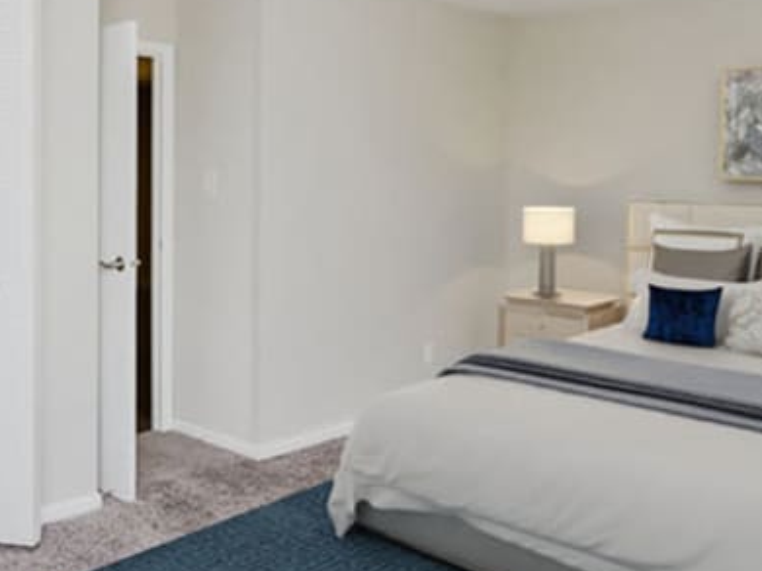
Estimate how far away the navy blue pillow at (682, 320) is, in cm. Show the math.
Edge pixels: (645, 316), (718, 316)
Real size: about 32.5 cm
Size in the image = 718 - 645 = 73 px
Focal length: about 1040 px
Distance from the camera = focal length * real size / size in the image = 1040 * 32.5 / 73 = 463.0 cm
